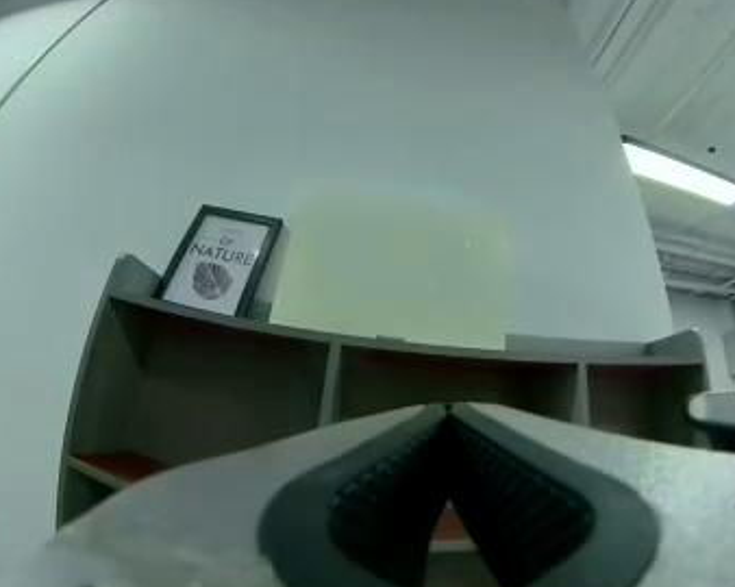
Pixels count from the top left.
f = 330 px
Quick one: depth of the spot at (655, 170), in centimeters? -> 127.9 cm
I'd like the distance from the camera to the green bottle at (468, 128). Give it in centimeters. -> not in this picture
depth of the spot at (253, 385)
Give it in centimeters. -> 48.6 cm
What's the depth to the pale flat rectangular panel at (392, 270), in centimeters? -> 55.3 cm
